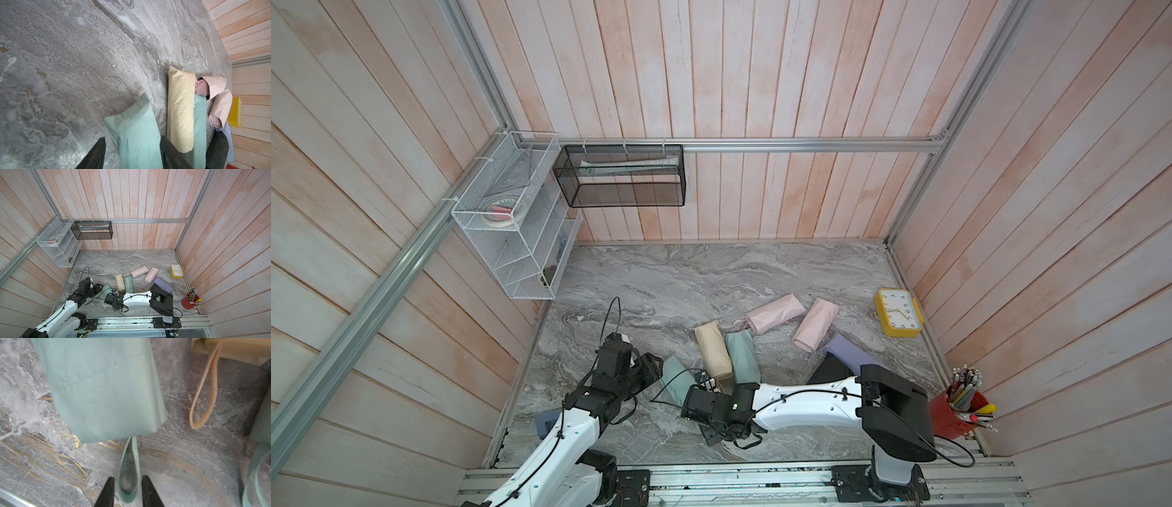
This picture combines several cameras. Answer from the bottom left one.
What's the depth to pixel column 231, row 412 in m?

0.105 metres.

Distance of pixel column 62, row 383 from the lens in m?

0.072 metres.

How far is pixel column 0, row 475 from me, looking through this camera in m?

0.120 metres.

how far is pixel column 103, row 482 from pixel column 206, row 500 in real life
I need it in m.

0.097 metres.

